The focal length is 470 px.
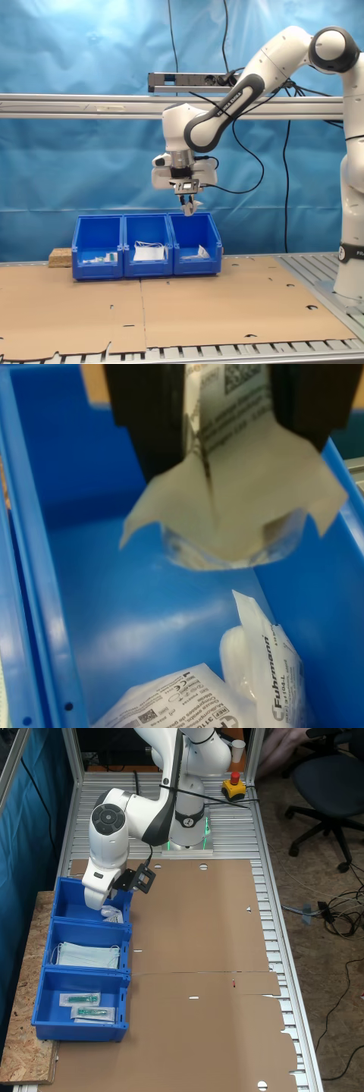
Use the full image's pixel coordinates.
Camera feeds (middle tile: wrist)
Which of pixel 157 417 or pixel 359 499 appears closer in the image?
pixel 157 417

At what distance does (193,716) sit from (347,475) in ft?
0.460

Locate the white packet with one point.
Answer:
[226, 508]

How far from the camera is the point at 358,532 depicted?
8.32 inches

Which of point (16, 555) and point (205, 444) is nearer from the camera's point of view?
point (205, 444)

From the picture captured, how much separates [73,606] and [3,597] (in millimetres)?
133

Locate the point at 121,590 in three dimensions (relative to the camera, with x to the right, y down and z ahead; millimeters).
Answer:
(-40, 30, 314)

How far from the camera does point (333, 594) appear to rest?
23.5 cm

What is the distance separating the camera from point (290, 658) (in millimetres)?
250

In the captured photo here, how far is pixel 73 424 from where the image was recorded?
10.55 inches

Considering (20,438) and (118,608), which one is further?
(118,608)

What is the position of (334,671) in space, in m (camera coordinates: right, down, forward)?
(0.082, 0.067, 0.248)

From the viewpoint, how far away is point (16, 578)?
0.575 feet

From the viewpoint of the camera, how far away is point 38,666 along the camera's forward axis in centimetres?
16.3

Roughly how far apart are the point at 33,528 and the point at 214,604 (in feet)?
0.510

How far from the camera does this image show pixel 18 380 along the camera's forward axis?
9.24 inches

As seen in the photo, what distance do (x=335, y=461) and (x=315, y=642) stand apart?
0.101m

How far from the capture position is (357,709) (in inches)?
9.16
